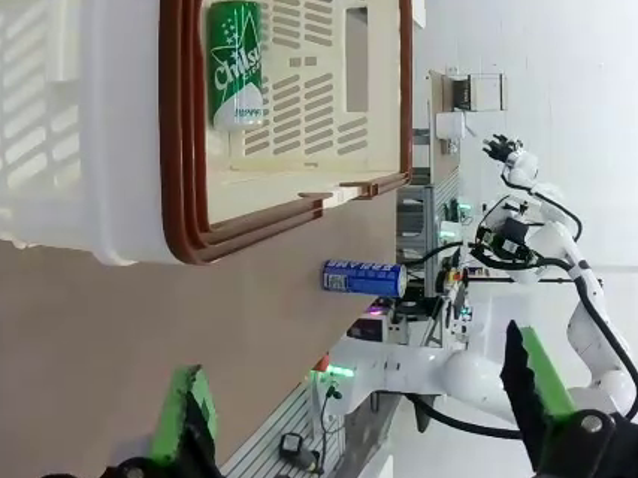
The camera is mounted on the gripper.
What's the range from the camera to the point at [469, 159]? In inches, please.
149.5
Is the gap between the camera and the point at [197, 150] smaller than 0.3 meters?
Yep.
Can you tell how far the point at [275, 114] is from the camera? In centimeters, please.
56.2
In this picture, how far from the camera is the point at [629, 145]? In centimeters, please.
377.5
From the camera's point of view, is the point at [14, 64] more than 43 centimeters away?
Nope.
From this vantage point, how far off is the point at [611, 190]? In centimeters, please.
393.0
